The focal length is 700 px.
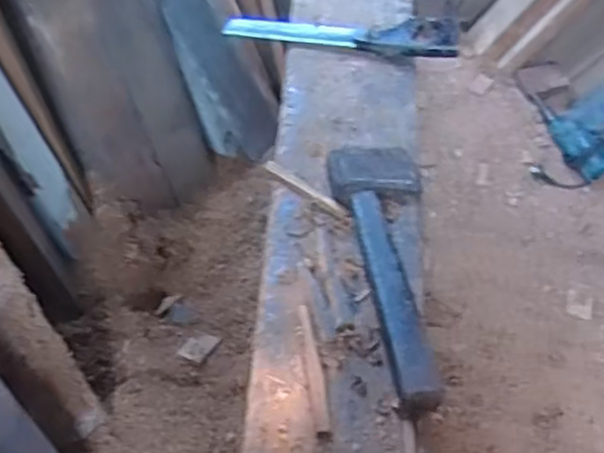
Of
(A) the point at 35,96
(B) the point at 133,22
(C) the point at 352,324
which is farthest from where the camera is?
(B) the point at 133,22

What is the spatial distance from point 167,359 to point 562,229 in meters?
0.90

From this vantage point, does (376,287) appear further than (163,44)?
No

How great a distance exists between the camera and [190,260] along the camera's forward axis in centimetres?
138.9

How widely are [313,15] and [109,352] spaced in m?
0.67

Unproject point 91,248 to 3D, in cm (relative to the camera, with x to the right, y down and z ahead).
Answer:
(-37.4, 3.8, 124.8)

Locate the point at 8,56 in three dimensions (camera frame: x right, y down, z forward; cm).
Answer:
(-45.5, -26.3, 108.3)

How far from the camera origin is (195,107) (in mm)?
1457

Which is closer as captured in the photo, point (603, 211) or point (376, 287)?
point (376, 287)

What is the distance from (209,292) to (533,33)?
40.44 inches

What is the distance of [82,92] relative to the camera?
122.0cm

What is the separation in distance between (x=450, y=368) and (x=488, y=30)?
2.950 ft

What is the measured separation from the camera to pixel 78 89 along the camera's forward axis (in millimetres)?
1212

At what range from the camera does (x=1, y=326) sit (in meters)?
0.96

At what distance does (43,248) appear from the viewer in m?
1.17

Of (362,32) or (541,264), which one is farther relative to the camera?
(541,264)

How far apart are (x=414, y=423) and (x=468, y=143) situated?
111.2cm

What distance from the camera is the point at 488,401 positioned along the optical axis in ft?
4.40

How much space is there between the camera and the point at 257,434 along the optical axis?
679 millimetres

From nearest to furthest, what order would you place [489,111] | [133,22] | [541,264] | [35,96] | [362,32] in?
[362,32], [35,96], [133,22], [541,264], [489,111]

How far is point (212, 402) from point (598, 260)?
876 mm

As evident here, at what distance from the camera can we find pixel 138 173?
1352 millimetres

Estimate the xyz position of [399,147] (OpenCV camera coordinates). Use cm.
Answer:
(12.5, -10.1, 89.7)
